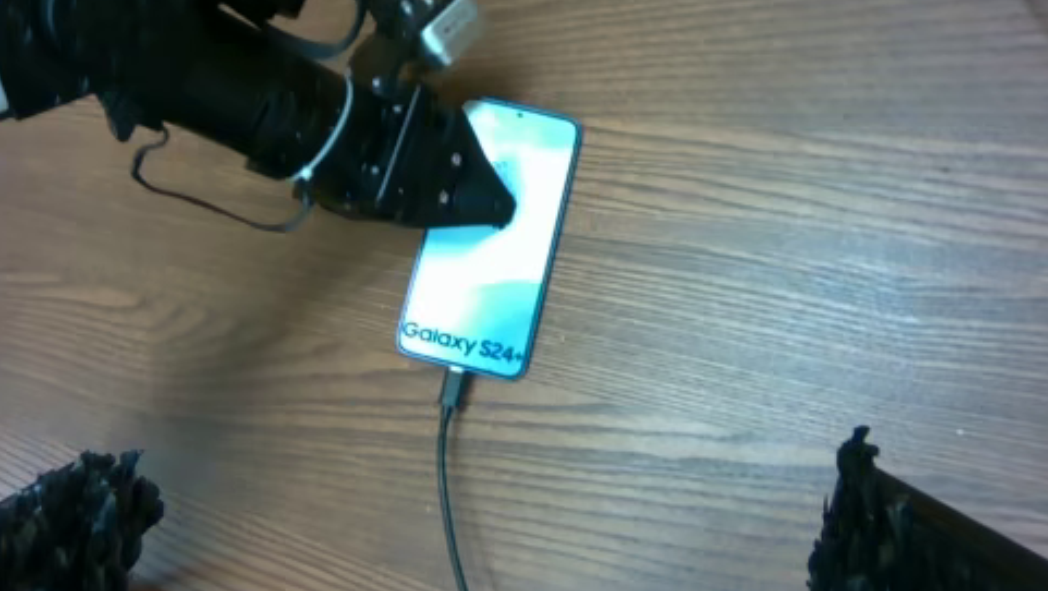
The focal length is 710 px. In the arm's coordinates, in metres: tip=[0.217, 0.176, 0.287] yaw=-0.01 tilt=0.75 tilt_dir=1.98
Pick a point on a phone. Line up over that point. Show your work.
Phone: at (467, 326)
Spot straight below the gripper: (693, 437)
Gap right in the picture ≈ -0.122 m
Gap up in the picture ≈ 0.061 m
Picture right, in the arm's axes = (cos(yaw), sin(yaw)) = (cos(-0.01), sin(-0.01)) = (1.000, -0.010)
Picture up, in the arm's axes = (-sin(yaw), cos(yaw)) = (0.010, 1.000)
Move = gap right × picture right + gap up × picture up = -0.122 × (1.000, -0.010) + 0.061 × (0.010, 1.000) = (-0.121, 0.062) m
New position = tip + move = (0.217, 0.176) + (-0.121, 0.062) = (0.096, 0.238) m
Length of the move = √((-0.121)² + 0.062²) = 0.136 m
Lined up before moving (within 0.02 m)? 0.136 ≥ 0.02, so no
